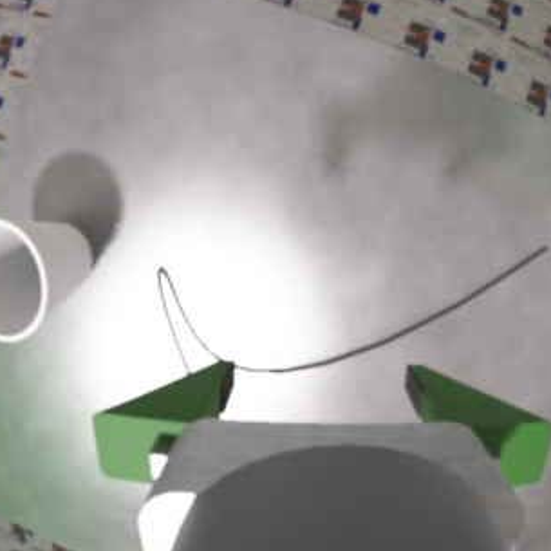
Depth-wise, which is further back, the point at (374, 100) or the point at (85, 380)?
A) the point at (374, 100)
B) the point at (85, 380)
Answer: B
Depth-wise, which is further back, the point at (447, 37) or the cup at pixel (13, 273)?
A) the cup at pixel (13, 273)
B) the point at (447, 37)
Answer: B
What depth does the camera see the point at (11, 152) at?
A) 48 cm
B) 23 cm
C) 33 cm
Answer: C
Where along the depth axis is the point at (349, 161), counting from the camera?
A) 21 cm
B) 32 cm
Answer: B
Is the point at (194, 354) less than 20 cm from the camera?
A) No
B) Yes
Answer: A
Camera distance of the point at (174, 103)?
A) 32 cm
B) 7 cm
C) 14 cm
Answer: A
